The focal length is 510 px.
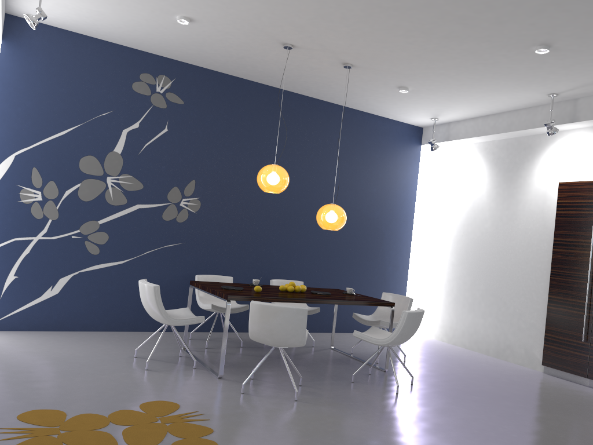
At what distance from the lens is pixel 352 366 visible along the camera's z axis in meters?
5.88

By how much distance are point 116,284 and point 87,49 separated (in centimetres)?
283

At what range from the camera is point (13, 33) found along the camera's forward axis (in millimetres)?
5701

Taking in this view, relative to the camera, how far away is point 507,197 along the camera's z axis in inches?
295

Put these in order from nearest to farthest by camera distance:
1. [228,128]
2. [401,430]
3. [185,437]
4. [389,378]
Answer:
[185,437] → [401,430] → [389,378] → [228,128]

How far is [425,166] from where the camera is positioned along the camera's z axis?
9.02 metres

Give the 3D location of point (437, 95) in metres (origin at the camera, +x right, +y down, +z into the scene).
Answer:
(1.90, -1.70, 6.91)

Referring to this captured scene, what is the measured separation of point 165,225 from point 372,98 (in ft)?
11.1

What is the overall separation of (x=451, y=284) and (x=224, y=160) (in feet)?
13.5

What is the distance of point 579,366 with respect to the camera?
246 inches

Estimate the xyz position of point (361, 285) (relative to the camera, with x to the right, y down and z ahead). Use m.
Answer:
(1.03, 1.00, 8.18)

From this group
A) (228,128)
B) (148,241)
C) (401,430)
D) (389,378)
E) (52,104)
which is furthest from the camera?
(228,128)

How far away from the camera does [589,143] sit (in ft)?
21.4

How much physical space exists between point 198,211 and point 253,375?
265 cm

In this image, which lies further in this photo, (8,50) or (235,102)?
(235,102)

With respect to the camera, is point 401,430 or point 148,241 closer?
point 401,430

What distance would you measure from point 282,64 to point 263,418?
166 inches

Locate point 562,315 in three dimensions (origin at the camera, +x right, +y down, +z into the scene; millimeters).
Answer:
(3371, 1178, 6506)

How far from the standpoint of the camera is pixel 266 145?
7.29 m

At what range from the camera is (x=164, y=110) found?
656cm

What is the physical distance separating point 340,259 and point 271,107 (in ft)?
8.30

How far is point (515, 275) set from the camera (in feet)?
23.7

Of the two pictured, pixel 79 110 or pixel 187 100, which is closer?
pixel 79 110
